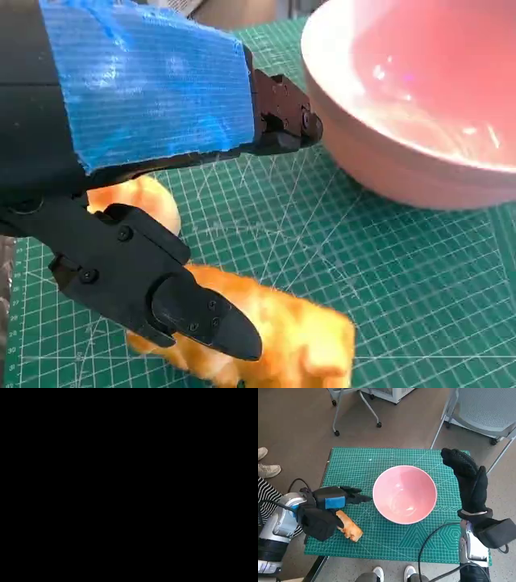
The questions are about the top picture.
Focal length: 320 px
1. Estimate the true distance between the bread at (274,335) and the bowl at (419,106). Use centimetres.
25.2 centimetres
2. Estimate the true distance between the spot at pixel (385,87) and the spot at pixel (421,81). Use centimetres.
3.1 centimetres
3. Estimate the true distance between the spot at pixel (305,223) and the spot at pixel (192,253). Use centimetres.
8.4 centimetres
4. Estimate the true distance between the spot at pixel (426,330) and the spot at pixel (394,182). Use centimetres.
9.3 centimetres
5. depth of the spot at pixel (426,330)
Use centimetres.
19.2 centimetres
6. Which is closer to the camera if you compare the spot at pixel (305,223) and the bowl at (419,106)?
The spot at pixel (305,223)
